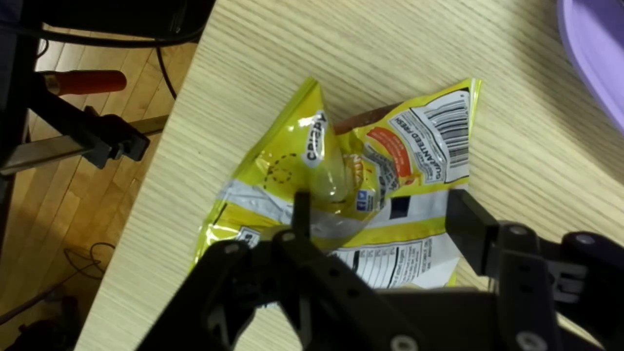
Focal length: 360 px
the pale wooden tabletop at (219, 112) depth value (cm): 22
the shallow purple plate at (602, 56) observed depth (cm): 17
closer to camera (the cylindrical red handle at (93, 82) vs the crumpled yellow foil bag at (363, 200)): crumpled yellow foil bag
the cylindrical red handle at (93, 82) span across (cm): 2
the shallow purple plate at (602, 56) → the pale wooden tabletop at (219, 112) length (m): 0.21
